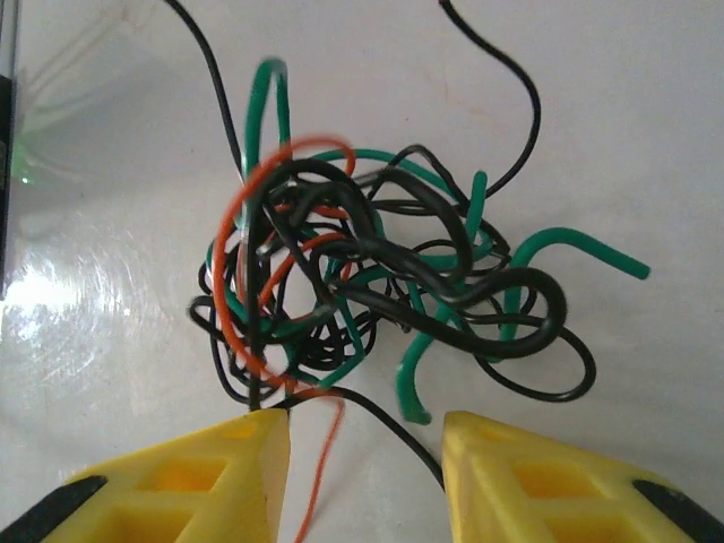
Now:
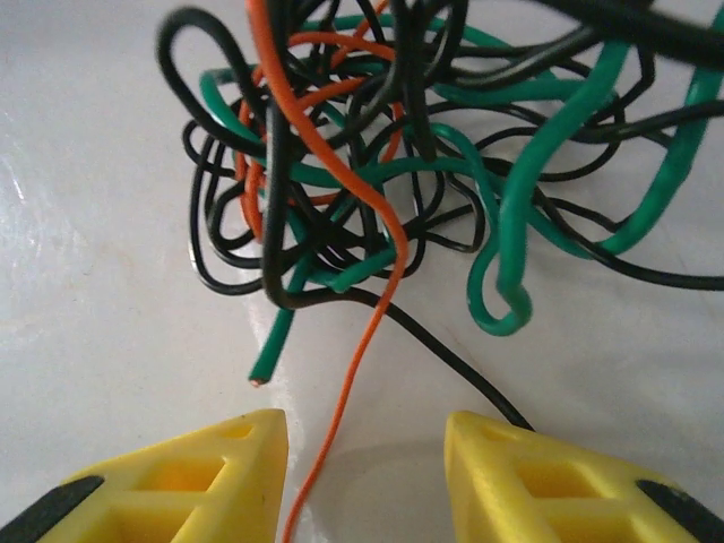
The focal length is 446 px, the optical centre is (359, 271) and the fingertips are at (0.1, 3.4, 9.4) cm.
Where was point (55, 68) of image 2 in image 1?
[171, 198]
